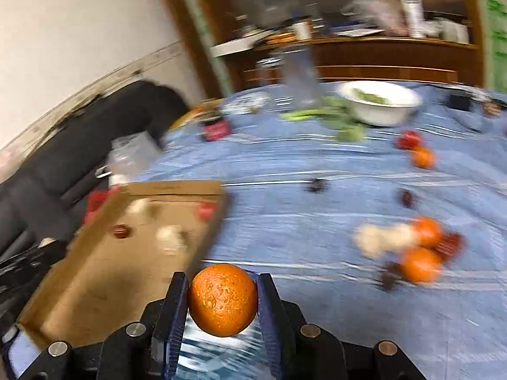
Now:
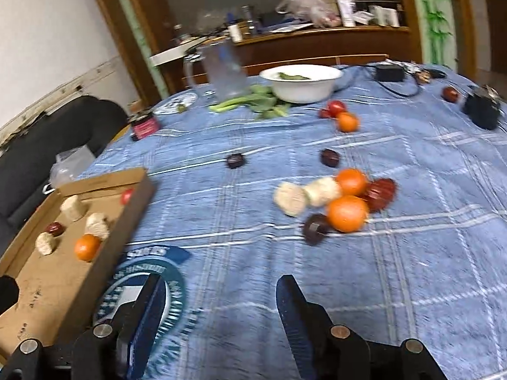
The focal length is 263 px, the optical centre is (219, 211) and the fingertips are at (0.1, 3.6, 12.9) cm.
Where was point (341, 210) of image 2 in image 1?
[416, 260]
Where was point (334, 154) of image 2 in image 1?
[412, 196]
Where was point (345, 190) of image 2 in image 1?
[421, 240]
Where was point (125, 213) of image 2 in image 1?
[203, 231]
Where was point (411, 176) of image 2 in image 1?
[476, 229]
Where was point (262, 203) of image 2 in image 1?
[341, 239]
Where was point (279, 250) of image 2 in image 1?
[356, 293]
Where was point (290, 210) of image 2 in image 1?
[369, 252]
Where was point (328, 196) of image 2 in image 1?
[406, 244]
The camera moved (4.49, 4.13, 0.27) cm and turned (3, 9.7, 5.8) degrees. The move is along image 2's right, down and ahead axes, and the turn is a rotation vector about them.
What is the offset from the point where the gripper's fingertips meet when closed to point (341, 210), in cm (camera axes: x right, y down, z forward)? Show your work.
Same point in image 1: (416, 260)
Lens distortion: too large to triangulate
Estimated depth ≈ 20.2 cm
Right of the camera ≈ 10.1 cm
Down from the camera ≈ -0.1 cm
Offset = (right, down, depth) − fingertips = (10.1, -0.1, 20.2) − (0.1, 3.6, 12.9) = (10.0, -3.7, 7.3) cm
If I closed now, would that point be between the fingertips? no
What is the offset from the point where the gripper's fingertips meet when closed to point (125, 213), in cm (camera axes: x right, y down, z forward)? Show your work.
Same point in image 1: (203, 231)
Lens distortion: too large to triangulate
Estimated depth ≈ 29.3 cm
Right of the camera ≈ -11.0 cm
Down from the camera ≈ 0.2 cm
Offset = (right, down, depth) − fingertips = (-11.0, 0.2, 29.3) − (0.1, 3.6, 12.9) = (-11.1, -3.4, 16.4) cm
If I closed now, would that point be between the fingertips? no
